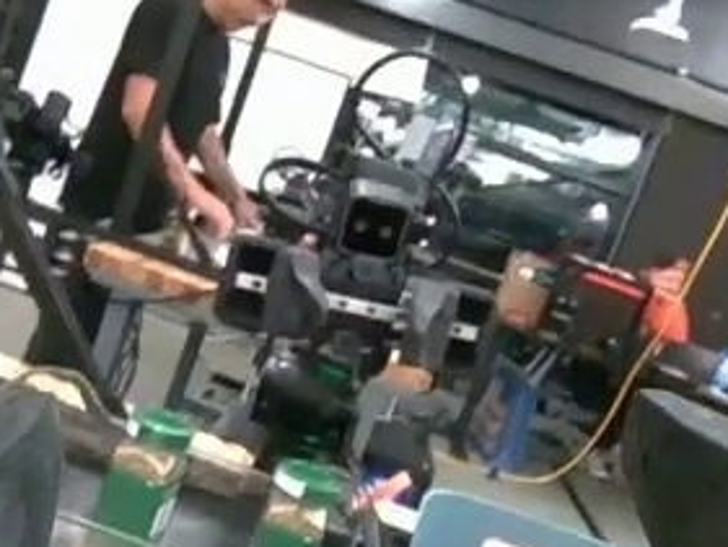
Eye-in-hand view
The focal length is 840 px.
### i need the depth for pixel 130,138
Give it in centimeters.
194.7 cm.

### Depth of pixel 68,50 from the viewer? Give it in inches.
136.4 in.

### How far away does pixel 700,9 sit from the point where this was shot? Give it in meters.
4.565 m.

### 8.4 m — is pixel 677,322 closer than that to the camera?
Yes.

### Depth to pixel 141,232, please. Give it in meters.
1.974 m.

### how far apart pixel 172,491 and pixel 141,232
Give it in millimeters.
1494 mm.

